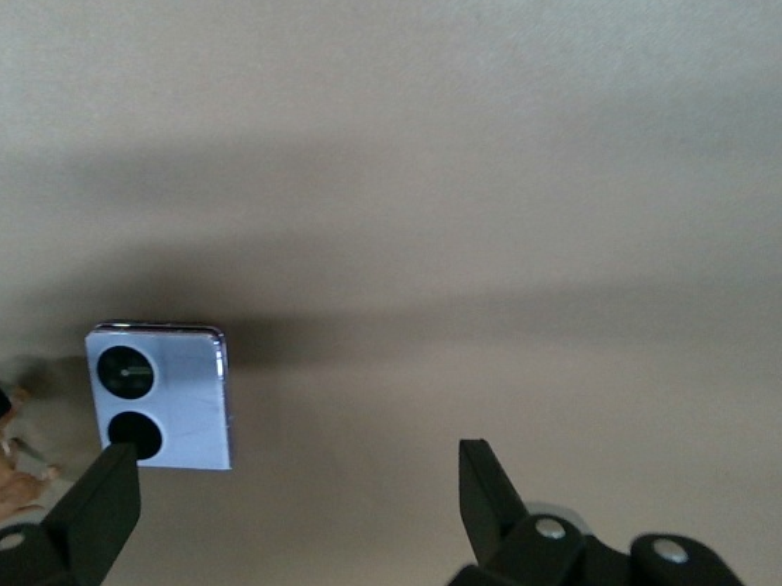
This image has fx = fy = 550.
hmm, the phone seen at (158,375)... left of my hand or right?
left
